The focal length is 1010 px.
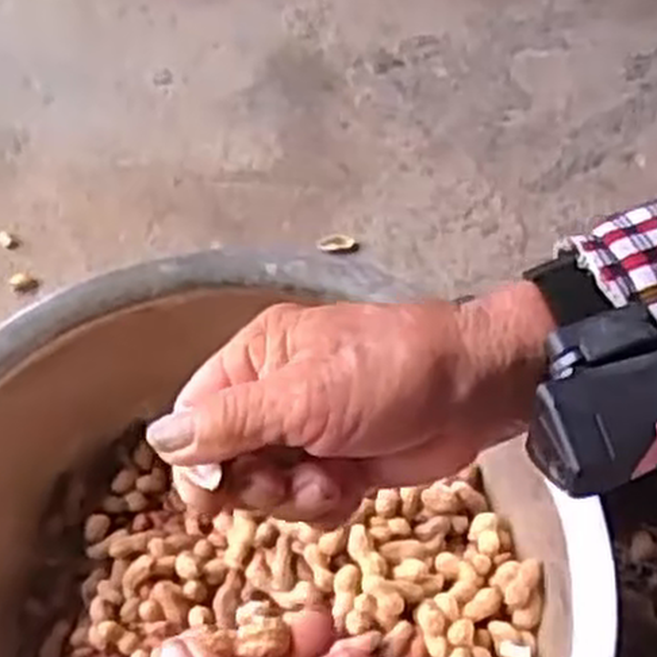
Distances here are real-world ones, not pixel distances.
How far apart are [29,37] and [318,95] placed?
0.289 metres

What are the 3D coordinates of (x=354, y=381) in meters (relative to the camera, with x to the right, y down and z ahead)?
(0.009, 0.017, 0.320)

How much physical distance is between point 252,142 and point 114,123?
130 mm

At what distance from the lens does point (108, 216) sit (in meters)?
0.900

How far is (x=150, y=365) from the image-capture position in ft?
2.526

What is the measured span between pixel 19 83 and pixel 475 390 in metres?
0.776

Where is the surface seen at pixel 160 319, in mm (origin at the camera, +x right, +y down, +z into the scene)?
(-119, -5, 732)

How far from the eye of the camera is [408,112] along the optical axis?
3.072 ft

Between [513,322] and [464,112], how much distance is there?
63.4cm

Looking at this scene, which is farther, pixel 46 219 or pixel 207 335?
pixel 46 219

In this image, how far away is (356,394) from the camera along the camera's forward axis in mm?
320

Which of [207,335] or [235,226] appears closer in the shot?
[207,335]

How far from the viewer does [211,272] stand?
27.81 inches

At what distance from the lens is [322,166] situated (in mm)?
913

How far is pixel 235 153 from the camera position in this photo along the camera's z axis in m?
0.929

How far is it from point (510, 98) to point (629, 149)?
0.119 m

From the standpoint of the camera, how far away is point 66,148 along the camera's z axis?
0.942 m

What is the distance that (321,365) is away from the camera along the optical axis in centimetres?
32.9

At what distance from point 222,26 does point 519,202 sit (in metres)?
0.339

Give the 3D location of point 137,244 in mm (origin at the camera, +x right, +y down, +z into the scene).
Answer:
(-163, -71, 887)
